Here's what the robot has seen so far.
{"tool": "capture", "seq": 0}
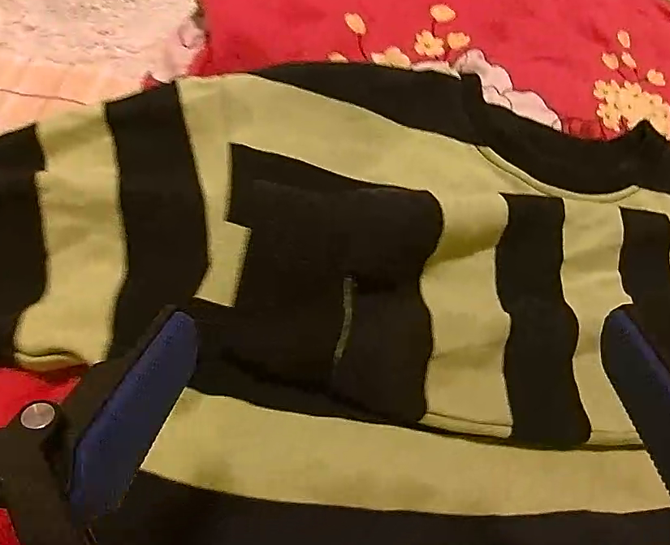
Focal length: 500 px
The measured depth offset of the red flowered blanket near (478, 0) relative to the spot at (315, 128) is 8.3 centimeters.
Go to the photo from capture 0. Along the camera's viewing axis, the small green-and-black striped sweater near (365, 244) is 22.1 centimeters out.
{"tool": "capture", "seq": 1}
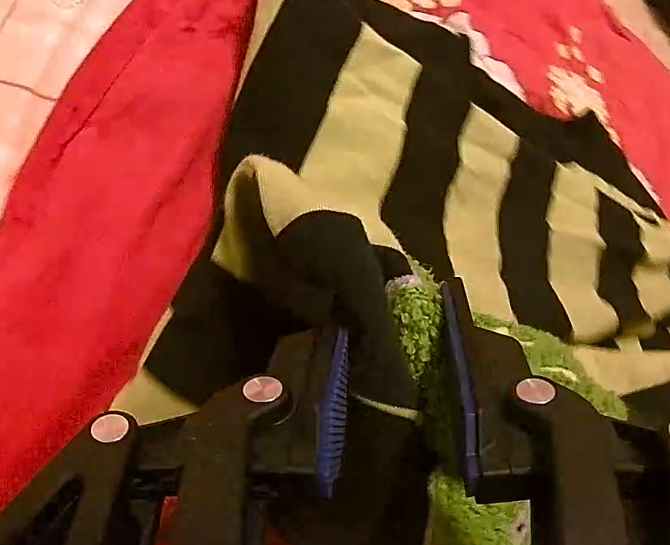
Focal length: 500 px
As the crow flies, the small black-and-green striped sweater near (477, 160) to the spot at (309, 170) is 11.3 centimeters.
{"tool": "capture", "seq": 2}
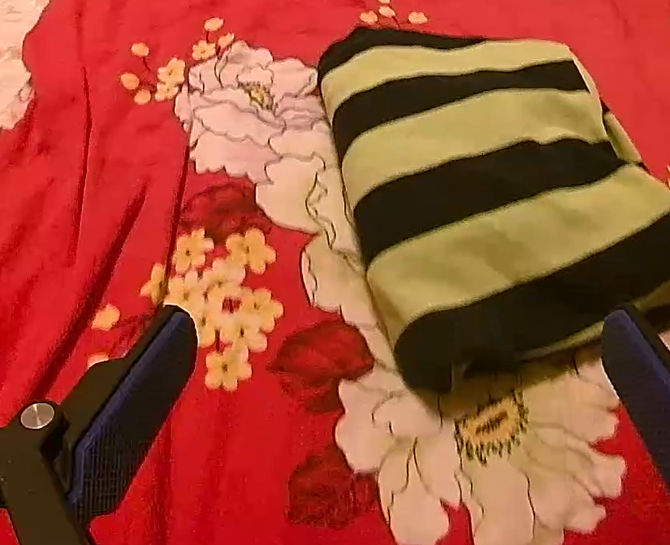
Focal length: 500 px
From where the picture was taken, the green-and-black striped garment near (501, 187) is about 26.1 centimeters away.
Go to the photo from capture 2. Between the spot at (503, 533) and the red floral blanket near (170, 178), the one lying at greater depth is the red floral blanket near (170, 178).
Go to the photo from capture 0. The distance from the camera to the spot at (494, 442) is 21.6 centimeters.
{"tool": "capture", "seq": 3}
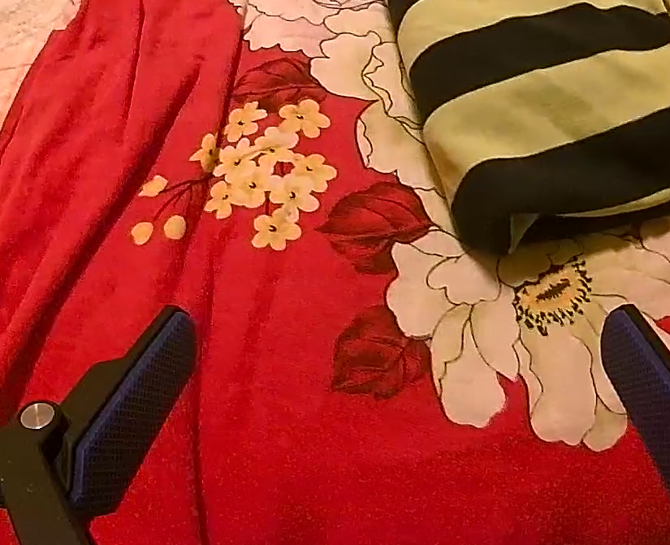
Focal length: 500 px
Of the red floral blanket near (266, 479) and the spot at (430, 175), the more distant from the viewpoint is the spot at (430, 175).
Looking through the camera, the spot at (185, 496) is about 19.6 centimeters away.
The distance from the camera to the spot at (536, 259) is 23.4 centimeters.
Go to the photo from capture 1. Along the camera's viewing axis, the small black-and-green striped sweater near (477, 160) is 27.6 centimeters out.
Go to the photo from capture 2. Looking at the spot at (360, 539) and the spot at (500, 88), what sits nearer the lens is the spot at (360, 539).
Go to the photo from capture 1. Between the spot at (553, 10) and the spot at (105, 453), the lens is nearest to the spot at (105, 453).
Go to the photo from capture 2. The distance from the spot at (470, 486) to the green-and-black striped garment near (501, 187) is 16.1 centimeters.
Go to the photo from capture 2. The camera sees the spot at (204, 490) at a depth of 22.1 centimeters.
